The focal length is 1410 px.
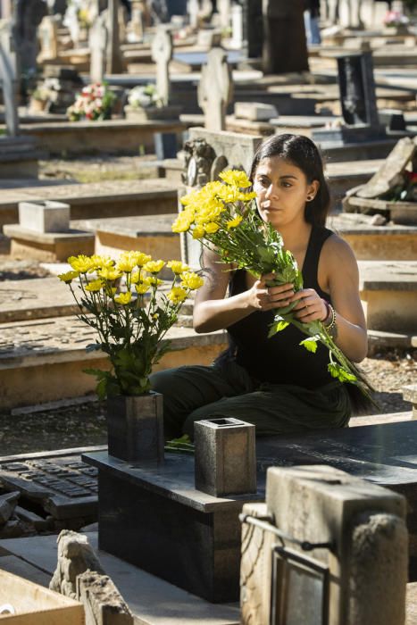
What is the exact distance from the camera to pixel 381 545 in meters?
2.88

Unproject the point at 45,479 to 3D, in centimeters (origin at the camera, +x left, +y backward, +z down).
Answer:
(64, -548, 65)

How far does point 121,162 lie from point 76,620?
1627 centimetres

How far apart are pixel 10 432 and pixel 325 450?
2947 millimetres

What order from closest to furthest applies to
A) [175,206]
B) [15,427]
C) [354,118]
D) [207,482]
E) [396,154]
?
[207,482] < [15,427] < [396,154] < [175,206] < [354,118]

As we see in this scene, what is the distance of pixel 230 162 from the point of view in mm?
9562

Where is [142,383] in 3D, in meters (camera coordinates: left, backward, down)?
(0.21, -4.45, 0.22)

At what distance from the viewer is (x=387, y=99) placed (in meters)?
24.3

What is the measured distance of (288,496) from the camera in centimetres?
309

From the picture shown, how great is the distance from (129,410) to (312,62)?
93.2ft

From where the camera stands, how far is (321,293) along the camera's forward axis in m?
4.80

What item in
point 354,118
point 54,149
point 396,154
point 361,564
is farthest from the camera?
point 54,149

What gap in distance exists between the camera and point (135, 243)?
10.7 metres

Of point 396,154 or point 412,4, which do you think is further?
point 412,4

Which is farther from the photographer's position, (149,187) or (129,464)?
(149,187)

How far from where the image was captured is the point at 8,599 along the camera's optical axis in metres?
3.68

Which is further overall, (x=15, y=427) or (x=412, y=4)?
(x=412, y=4)

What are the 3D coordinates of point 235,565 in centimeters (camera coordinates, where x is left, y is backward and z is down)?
(-8, -411, 74)

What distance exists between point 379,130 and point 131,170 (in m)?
3.16

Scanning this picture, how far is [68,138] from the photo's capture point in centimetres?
2061

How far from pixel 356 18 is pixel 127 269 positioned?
45404 millimetres

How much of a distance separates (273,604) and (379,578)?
356mm

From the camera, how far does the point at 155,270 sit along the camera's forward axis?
14.7 feet
